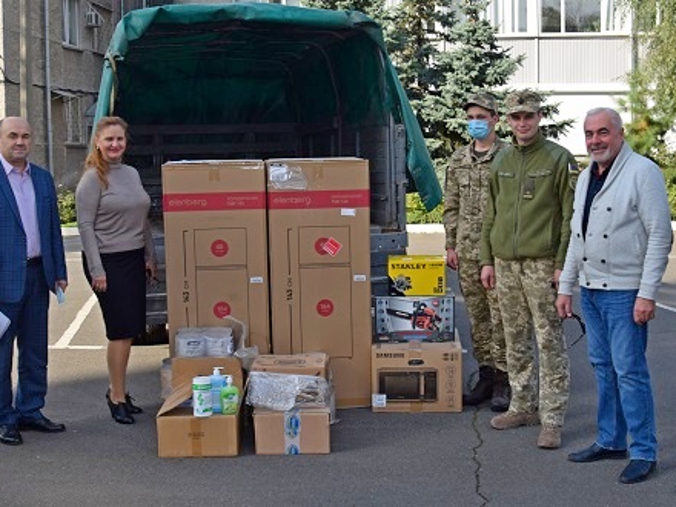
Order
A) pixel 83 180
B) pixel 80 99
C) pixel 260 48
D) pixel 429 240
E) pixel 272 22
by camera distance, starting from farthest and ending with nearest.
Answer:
pixel 80 99, pixel 429 240, pixel 260 48, pixel 272 22, pixel 83 180

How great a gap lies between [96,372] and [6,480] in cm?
309

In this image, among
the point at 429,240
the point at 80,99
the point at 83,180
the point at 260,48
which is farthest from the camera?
the point at 80,99

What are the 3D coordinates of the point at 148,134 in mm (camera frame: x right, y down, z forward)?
(-1919, -1204, 11533)

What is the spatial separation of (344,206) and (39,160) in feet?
76.6

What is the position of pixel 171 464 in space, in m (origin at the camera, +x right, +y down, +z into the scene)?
(-0.94, 1.19, 6.42)

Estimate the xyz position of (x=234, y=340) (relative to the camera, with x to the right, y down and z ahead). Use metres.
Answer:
(-0.69, 0.58, 7.60)

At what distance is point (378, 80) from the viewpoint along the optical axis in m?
9.01

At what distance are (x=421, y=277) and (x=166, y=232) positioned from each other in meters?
1.79

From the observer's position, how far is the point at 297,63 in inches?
440

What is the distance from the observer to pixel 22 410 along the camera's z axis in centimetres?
715

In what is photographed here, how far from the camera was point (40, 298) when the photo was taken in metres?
7.03

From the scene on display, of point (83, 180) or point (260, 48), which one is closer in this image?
point (83, 180)

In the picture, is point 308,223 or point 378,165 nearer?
point 308,223

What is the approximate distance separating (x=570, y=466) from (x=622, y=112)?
2385 centimetres

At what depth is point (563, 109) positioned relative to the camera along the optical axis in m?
29.9

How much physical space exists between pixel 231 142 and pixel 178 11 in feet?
11.7

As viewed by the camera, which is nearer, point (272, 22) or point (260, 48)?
point (272, 22)

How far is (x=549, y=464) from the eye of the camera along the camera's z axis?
6.30m

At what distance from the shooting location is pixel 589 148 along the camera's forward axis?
235 inches

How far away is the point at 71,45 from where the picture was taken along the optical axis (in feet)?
103

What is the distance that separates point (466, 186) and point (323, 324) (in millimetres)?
1330

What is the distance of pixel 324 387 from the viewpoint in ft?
22.8
